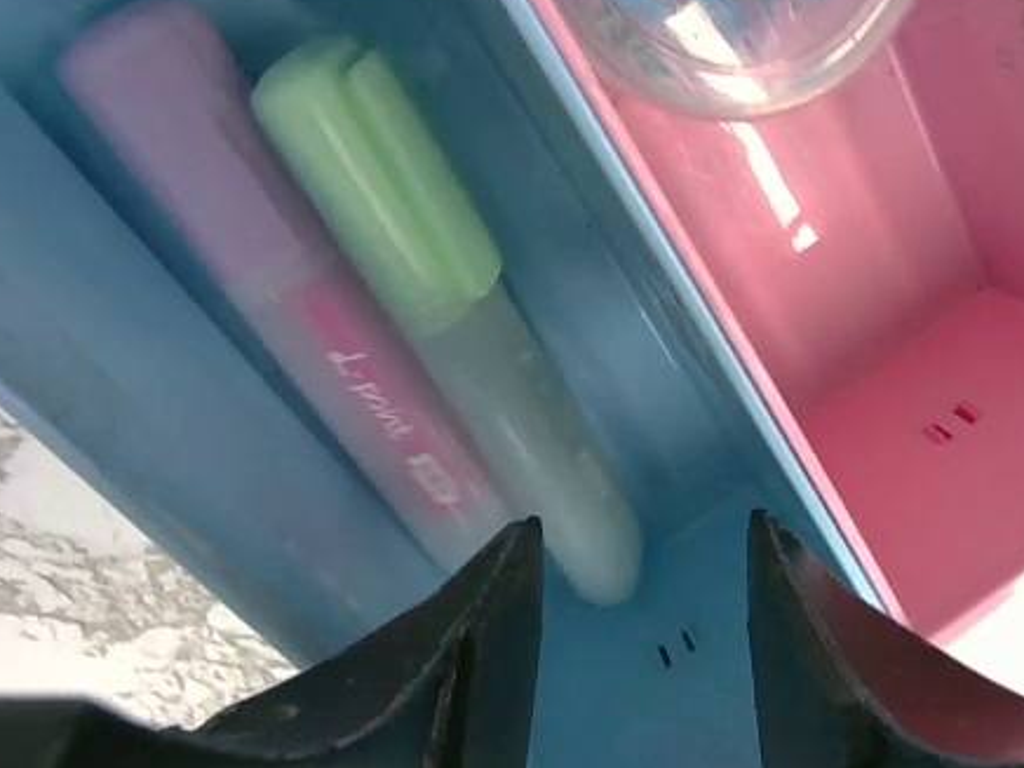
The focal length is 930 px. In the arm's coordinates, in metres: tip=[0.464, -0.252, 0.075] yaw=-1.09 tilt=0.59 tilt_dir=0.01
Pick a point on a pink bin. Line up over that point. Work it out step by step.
Pink bin: at (950, 261)
Where the gripper would land: (587, 446)
Gap right in the picture ≈ 0.090 m
Gap up in the picture ≈ 0.028 m
Picture right, in the arm's axes = (cos(yaw), sin(yaw)) = (cos(-1.09), sin(-1.09)) = (0.462, -0.887)
Picture up, in the arm's axes = (-sin(yaw), cos(yaw)) = (0.887, 0.462)
Move = gap right × picture right + gap up × picture up = 0.090 × (0.462, -0.887) + 0.028 × (0.887, 0.462) = (0.066, -0.067) m
New position = tip + move = (0.464, -0.252) + (0.066, -0.067) = (0.530, -0.319) m
Length of the move = √(0.066² + (-0.067)²) = 0.094 m
Already lined up (within 0.02 m)? 0.094 ≥ 0.02, so no
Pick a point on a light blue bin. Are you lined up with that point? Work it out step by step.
Light blue bin: at (36, 264)
Where the gripper would land: (587, 446)
Gap right in the picture ≈ -0.081 m
Gap up in the picture ≈ 0.047 m
Picture right, in the arm's axes = (cos(yaw), sin(yaw)) = (cos(-1.09), sin(-1.09)) = (0.462, -0.887)
Picture up, in the arm's axes = (-sin(yaw), cos(yaw)) = (0.887, 0.462)
Move = gap right × picture right + gap up × picture up = -0.081 × (0.462, -0.887) + 0.047 × (0.887, 0.462) = (0.004, 0.094) m
New position = tip + move = (0.464, -0.252) + (0.004, 0.094) = (0.468, -0.158) m
Length of the move = √(0.004² + 0.094²) = 0.094 m
Lined up (within 0.02 m)? 0.094 ≥ 0.02, so no
